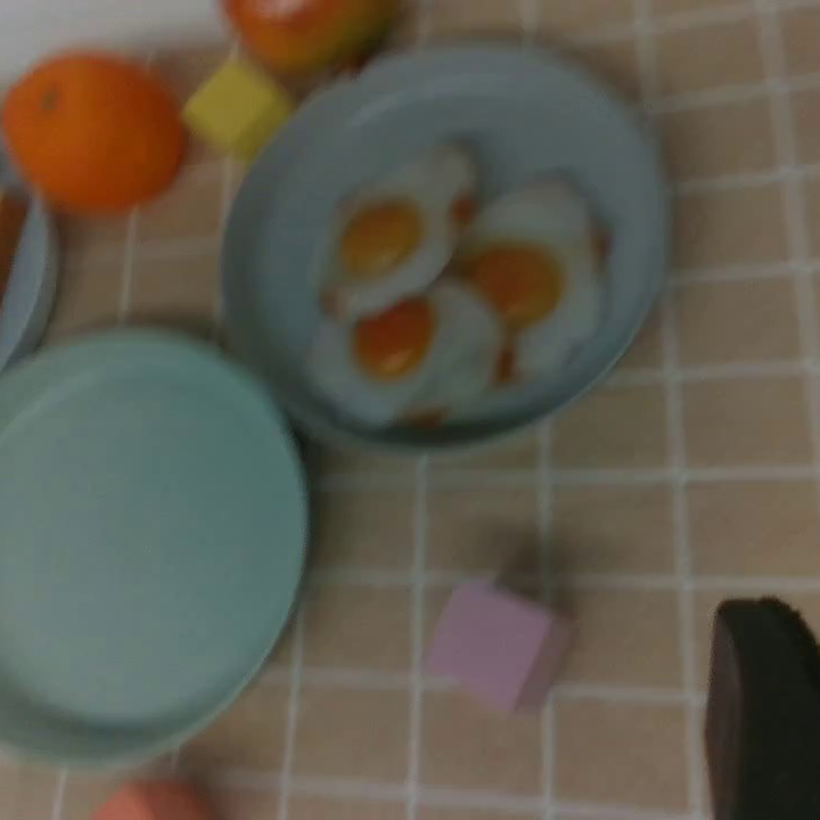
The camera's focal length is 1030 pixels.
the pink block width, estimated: 4 centimeters.
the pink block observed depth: 34 centimeters.
